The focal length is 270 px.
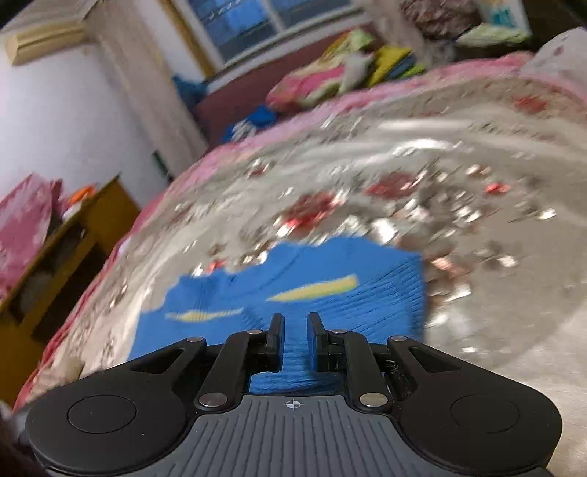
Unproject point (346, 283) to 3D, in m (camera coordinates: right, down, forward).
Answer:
(0.047, 0.028, 0.248)

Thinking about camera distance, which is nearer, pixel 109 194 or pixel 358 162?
pixel 358 162

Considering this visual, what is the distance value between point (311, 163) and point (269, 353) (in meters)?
0.492

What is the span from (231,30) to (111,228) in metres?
1.883

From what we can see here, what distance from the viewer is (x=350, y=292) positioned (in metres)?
0.231

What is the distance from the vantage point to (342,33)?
1.394m

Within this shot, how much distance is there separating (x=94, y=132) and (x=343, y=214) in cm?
225.2

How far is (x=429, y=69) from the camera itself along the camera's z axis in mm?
1224

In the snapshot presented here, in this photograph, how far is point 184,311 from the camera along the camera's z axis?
0.316 meters

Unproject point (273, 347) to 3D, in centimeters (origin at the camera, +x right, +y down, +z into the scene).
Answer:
(-0.7, 3.2, 8.9)

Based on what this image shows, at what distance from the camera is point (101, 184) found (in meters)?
1.647

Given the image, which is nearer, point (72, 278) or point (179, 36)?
point (72, 278)

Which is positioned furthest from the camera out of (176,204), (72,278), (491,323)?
(72,278)

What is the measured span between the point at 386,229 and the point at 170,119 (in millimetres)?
2230

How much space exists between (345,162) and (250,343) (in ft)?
1.426

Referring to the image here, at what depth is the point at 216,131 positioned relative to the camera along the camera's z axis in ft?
6.784

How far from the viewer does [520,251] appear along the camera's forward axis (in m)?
0.188

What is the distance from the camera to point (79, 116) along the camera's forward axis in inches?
56.84

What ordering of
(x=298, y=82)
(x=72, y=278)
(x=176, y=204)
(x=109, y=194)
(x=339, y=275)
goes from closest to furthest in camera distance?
(x=339, y=275) → (x=176, y=204) → (x=72, y=278) → (x=109, y=194) → (x=298, y=82)

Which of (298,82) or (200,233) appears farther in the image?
(298,82)

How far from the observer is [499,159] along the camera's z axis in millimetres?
291

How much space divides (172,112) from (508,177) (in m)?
2.319

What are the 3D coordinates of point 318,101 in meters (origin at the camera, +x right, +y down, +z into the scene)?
(0.134, -0.849, 1.362)
